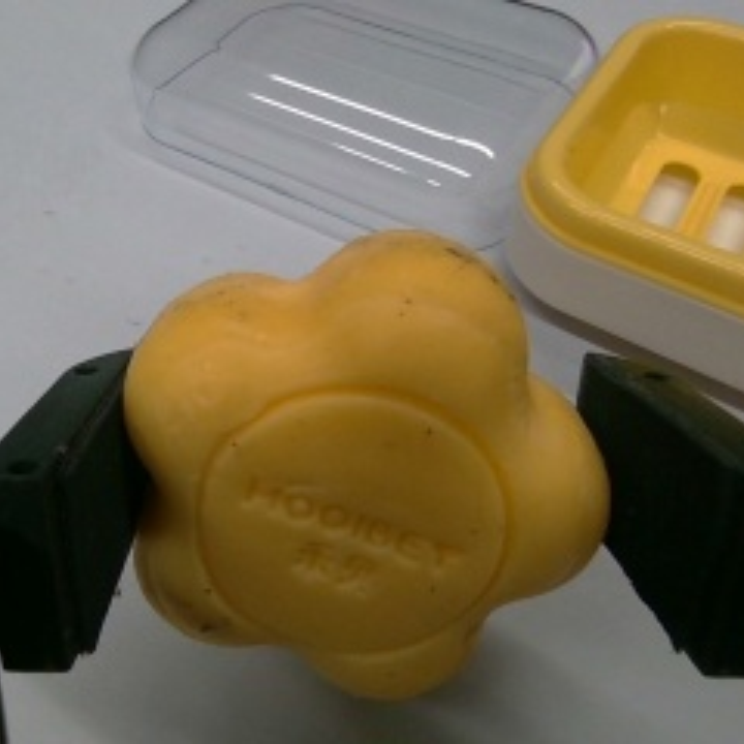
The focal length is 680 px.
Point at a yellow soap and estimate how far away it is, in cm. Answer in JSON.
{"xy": [379, 500], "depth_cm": 7.3}
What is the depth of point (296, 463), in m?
0.072
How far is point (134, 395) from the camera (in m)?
0.078
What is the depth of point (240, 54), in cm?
24.1
